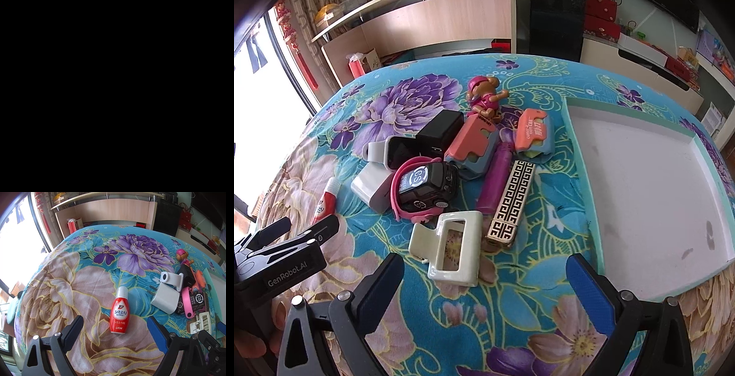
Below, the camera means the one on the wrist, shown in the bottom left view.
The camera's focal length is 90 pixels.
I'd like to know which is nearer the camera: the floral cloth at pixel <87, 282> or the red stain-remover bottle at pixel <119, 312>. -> The red stain-remover bottle
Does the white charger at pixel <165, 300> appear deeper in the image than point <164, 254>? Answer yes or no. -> No
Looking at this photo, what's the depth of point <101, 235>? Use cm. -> About 27.3 cm
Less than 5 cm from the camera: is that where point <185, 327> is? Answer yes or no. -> No
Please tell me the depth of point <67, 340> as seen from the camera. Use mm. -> About 62 mm
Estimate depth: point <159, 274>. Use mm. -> About 174 mm
